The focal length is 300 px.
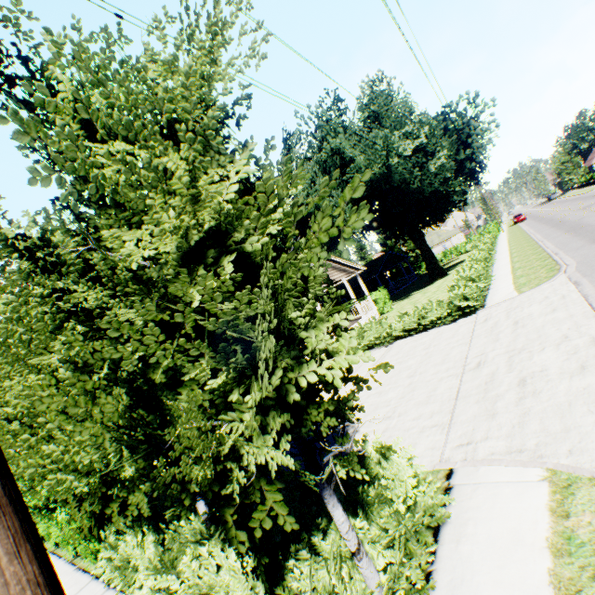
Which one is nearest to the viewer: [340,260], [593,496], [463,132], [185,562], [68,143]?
[68,143]

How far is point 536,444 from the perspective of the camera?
15.3 feet

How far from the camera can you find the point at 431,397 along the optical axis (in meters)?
7.93

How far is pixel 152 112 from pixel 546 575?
5.73 m

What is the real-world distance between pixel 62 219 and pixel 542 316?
11851 mm

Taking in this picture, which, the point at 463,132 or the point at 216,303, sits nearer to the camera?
the point at 216,303

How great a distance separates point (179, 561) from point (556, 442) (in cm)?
626

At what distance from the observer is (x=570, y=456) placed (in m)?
4.19

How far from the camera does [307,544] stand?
388 centimetres

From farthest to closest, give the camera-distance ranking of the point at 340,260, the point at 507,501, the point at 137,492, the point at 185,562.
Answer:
the point at 340,260 → the point at 185,562 → the point at 507,501 → the point at 137,492

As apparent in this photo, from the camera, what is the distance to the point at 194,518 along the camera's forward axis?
4.91 metres

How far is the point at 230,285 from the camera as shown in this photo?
1.84m

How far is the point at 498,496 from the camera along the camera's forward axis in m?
4.09

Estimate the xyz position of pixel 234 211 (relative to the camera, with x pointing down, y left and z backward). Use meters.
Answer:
(-0.76, 0.56, -2.63)

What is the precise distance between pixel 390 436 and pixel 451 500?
283 cm

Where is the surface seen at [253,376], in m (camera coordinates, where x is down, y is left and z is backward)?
(0.63, 0.35, -2.37)

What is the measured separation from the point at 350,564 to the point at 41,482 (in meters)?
5.61

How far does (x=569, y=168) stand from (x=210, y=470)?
9529cm

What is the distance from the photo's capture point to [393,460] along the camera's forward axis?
481cm

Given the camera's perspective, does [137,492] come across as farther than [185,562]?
No

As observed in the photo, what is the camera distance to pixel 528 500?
12.6 ft

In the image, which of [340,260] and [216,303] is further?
[340,260]

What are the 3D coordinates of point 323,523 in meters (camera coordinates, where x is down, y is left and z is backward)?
(3.06, -0.36, -4.02)
